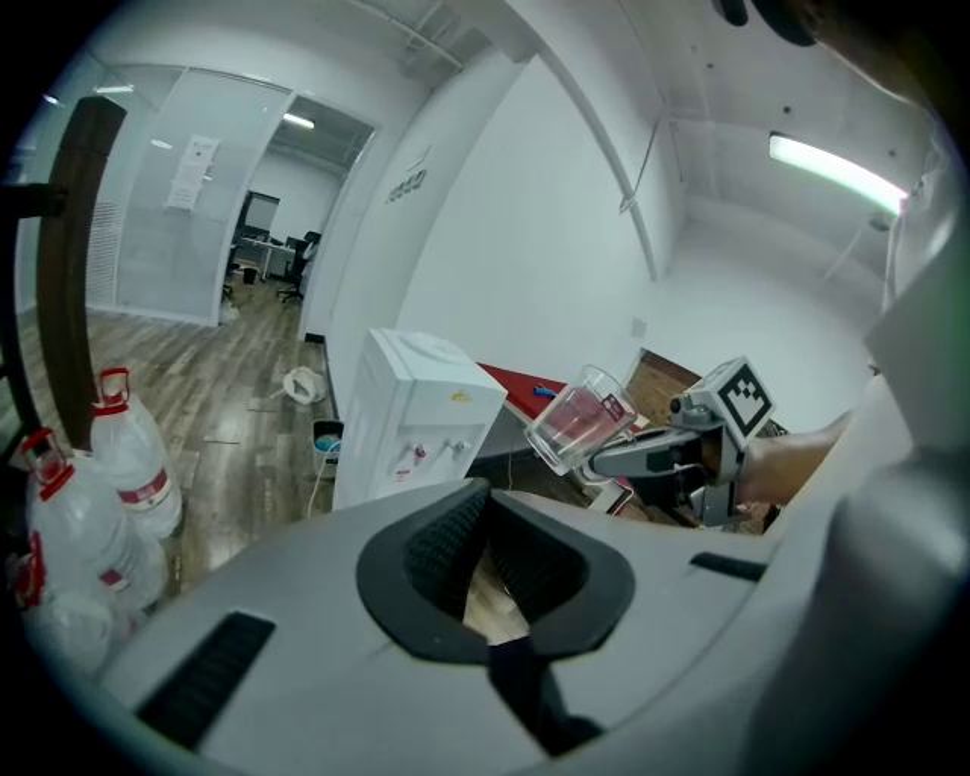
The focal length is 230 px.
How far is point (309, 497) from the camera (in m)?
0.809
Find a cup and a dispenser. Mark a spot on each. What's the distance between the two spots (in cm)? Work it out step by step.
Cup: at (579, 419), depth ≈ 21.9 cm
Dispenser: at (408, 419), depth ≈ 41.8 cm
Offset in the image plane ≈ 24.3 cm
Depth offset = 41.8 − 21.9 = 19.9 cm
Total distance = √(offset in the image plane² + depth offset²) = √(24.3² + 19.9²) = 31.4 cm
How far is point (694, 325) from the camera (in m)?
1.906
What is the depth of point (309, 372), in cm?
148.1
